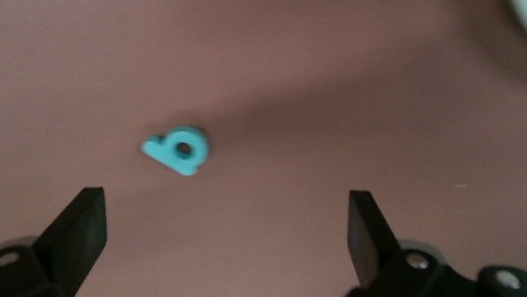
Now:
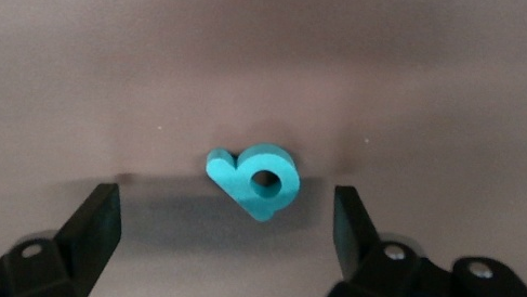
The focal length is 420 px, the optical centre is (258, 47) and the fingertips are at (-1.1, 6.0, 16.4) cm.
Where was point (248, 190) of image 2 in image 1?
[172, 156]
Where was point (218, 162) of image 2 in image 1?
[149, 143]
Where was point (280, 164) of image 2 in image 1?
[189, 136]
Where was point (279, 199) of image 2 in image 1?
[195, 159]
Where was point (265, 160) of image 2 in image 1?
[180, 136]
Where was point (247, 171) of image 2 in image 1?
[169, 145]
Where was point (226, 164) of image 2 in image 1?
[155, 144]
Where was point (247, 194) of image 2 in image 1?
[171, 159]
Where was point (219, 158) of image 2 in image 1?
[150, 141]
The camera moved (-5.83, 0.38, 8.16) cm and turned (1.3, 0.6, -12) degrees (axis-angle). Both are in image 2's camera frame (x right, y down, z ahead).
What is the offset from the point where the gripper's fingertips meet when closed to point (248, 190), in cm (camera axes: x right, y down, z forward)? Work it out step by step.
Same point in image 1: (172, 156)
Lens distortion: small
Without the rotation = (172, 156) rotated by (-1.3, -0.6, 12) degrees = (145, 145)
Parallax in x = 145 - 248 = -103 px
Pixels from centre = 145 - 258 = -113 px
Depth = (focal length * move right - pixels from centre * move ahead) / parallax = (420 * (-5.83) - (-113) * 8.16) / (-103) = (-2448.6 - (-922.08)) / (-103) = -1526.52 / (-103) = 14.8 cm
Right of the camera = (x - centre x) * depth / focal length = (248 - 258) * 14.8 / 420 = -0.4 cm
Down from the camera = (y - centre y) * depth / focal length = (190 - 47) * 14.8 / 420 = 5.0 cm
From the fingertips = (right, down, depth) - fingertips = (-0.4, 5.0, 14.8) - (-1.1, 6.0, 16.4) = (0.7, -1.0, -1.6) cm
Would closing now pinch that exact spot? maybe
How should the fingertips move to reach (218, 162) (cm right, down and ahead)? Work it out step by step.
Same point in image 1: (149, 143)
Lens distortion: small
Without the rotation = (149, 143) rotated by (-1.3, -0.6, 12) degrees = (125, 128)
Parallax in x = 125 - 218 = -93 px
Pixels from centre = 125 - 258 = -133 px
Depth = (focal length * move right - pixels from centre * move ahead) / parallax = (420 * (-5.83) - (-133) * 8.16) / (-93) = (-2448.6 - (-1085.28)) / (-93) = -1363.32 / (-93) = 14.7 cm
Right of the camera = (x - centre x) * depth / focal length = (218 - 258) * 14.7 / 420 = -1.4 cm
Down from the camera = (y - centre y) * depth / focal length = (162 - 47) * 14.7 / 420 = 4.0 cm
From the fingertips = (right, down, depth) - fingertips = (-1.4, 4.0, 14.7) - (-1.1, 6.0, 16.4) = (-0.3, -2.0, -1.7) cm
Would closing now pinch that exact spot? no
